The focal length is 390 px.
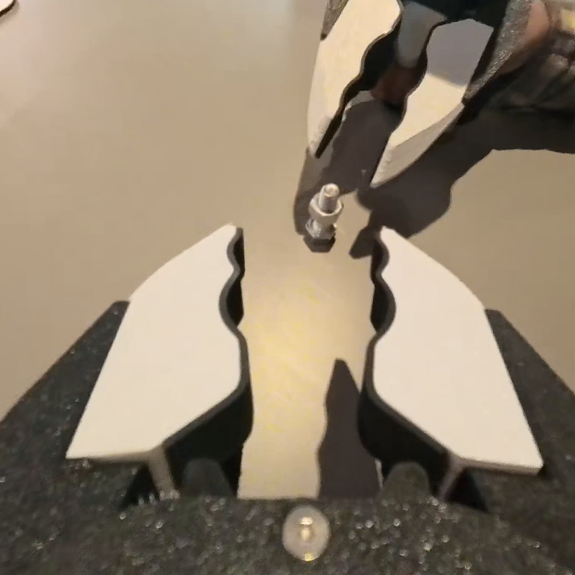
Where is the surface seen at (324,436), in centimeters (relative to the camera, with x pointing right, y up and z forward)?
(1.8, -6.6, 18.3)

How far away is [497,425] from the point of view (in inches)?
2.64

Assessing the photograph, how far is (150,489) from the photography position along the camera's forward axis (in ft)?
0.218

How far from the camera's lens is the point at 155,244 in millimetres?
223

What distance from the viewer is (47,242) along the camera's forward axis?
0.219 meters

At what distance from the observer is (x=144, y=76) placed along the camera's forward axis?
11.41 inches

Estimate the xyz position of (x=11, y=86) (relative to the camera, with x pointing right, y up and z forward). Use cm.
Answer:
(-18.8, 13.9, 27.3)

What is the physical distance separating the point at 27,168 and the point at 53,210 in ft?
0.126

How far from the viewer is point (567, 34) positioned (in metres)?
0.248

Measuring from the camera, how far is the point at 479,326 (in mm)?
86

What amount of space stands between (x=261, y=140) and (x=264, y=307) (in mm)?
126

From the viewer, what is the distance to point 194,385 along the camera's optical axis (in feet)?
0.247

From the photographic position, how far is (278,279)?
0.219 metres

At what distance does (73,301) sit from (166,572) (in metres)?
0.182

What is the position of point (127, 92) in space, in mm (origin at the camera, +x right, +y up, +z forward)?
(-113, 140, 279)
